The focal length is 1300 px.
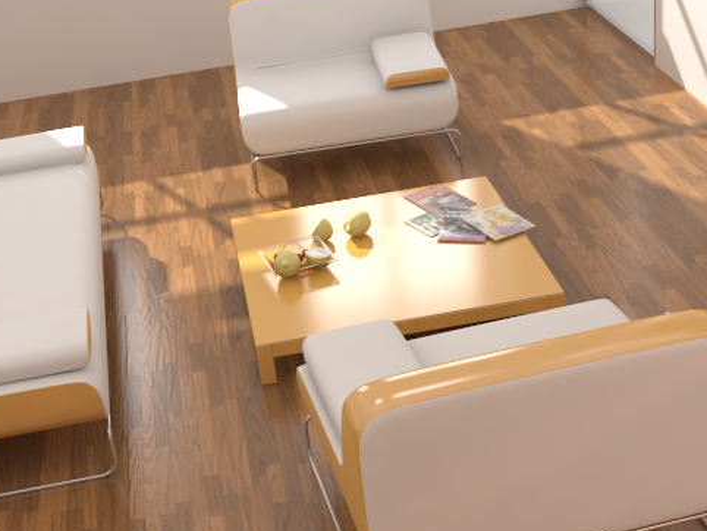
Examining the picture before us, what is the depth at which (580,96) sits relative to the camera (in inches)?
243

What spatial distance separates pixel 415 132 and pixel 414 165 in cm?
18

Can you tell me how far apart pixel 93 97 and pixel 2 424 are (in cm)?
362

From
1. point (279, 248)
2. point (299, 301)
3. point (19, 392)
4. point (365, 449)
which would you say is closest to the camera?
point (365, 449)

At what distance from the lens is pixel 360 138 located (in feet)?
18.0

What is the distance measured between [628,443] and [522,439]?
0.26 meters

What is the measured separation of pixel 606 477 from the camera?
9.82 feet

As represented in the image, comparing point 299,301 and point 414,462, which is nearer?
point 414,462

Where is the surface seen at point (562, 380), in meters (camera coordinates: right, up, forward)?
(0.45, -0.25, 2.85)

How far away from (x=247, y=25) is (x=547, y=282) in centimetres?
227

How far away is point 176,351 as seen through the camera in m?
4.42

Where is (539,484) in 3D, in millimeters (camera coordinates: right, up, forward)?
(419, -497, 2952)

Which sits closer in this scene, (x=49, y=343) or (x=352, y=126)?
(x=49, y=343)

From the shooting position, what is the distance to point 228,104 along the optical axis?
662 centimetres

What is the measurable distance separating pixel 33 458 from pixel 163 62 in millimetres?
3634

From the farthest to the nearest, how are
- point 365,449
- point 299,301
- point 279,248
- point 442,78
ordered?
point 442,78 → point 279,248 → point 299,301 → point 365,449

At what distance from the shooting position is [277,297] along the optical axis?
4.37 m

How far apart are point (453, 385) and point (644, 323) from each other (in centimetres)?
48

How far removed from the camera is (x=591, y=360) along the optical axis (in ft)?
9.38

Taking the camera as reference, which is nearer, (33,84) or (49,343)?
(49,343)

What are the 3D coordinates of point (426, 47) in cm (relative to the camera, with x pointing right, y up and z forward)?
(31, 94, 568)

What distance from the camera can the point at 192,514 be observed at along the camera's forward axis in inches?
141

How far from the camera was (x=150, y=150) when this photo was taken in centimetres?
617
